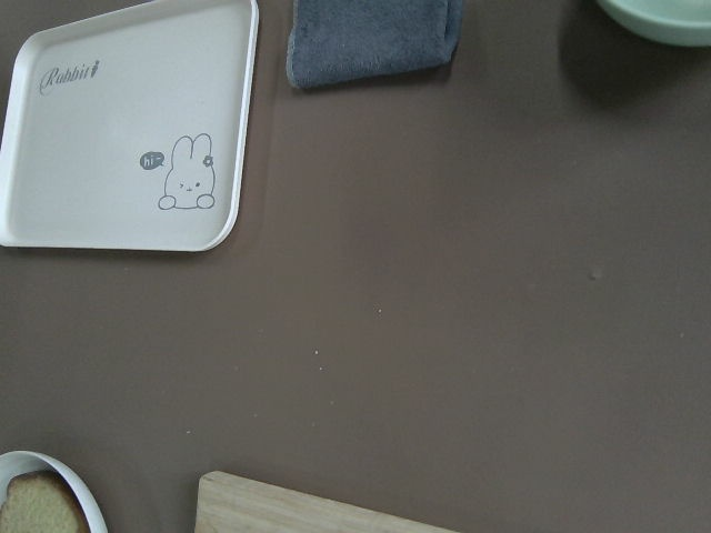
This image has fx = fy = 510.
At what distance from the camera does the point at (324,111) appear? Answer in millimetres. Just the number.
380
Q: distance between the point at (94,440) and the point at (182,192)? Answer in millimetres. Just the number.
219
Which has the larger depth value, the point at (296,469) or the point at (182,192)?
point at (182,192)
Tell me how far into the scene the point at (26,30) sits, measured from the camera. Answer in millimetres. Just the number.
560
